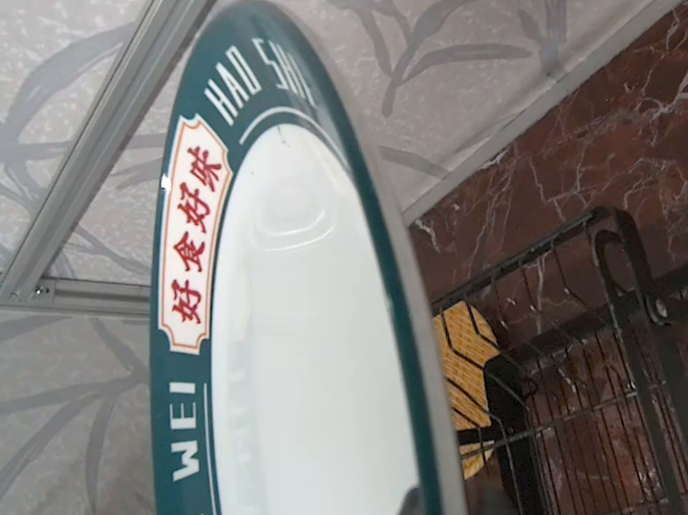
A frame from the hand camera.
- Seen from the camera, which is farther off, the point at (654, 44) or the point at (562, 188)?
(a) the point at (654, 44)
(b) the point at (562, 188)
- (b)
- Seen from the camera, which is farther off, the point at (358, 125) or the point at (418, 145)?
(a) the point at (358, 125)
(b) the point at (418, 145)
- (b)
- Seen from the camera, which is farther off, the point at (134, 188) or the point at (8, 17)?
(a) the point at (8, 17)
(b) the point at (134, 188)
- (b)
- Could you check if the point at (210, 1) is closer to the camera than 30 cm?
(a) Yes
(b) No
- (b)
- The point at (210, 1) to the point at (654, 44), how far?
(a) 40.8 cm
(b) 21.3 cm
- (a)
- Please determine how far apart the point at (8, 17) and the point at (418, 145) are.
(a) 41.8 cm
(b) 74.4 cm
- (a)
